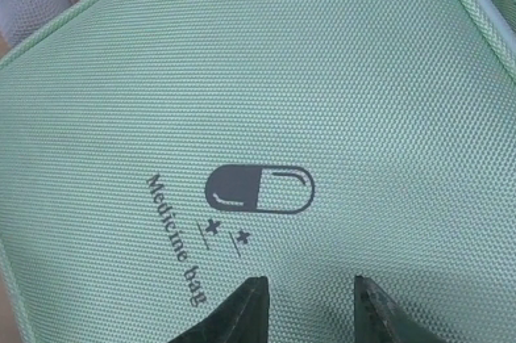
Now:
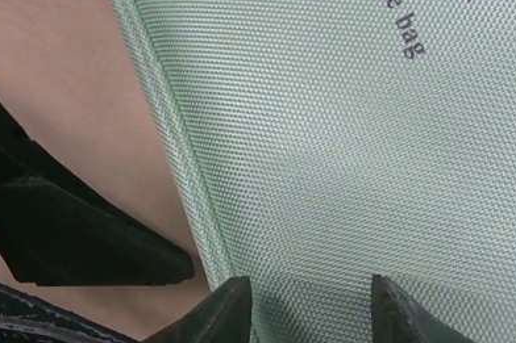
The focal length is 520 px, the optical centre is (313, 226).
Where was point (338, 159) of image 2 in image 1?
out of view
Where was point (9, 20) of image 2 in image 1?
out of view
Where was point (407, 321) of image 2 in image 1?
on the gripper
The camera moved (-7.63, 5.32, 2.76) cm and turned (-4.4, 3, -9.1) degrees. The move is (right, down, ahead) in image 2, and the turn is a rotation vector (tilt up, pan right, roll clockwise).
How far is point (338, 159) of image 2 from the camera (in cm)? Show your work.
Match in image 1: out of view, so can't triangulate
Depth by eye ≈ 15.5 cm
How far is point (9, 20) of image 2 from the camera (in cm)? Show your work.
Match in image 1: out of view, so can't triangulate
Depth by eye ≈ 30.4 cm
